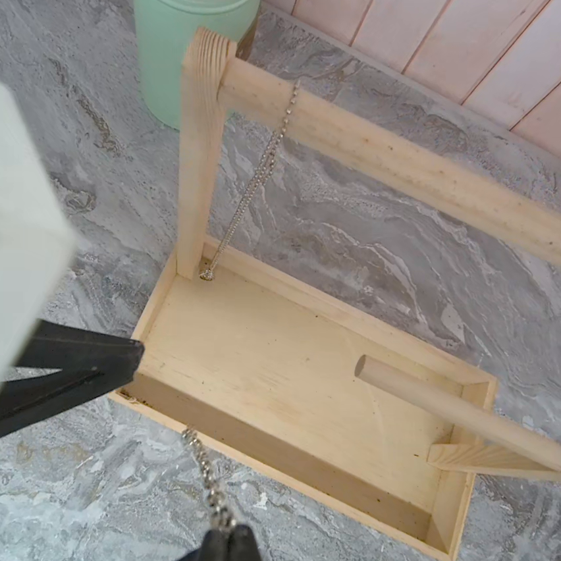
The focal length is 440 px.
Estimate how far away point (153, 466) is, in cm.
37.3
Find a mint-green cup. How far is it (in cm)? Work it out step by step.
Position in the image: (179, 6)
Edges: (135, 27), (256, 14)
Span in pixels = sqrt((256 - 135)^2 + (27 - 14)^2) = 122 px
Real span: about 9.7 cm
Distance = focal length * real span / span in pixels = 440 * 9.7 / 122 = 35.0 cm
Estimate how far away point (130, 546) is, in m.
0.356
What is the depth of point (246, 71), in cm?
17.7
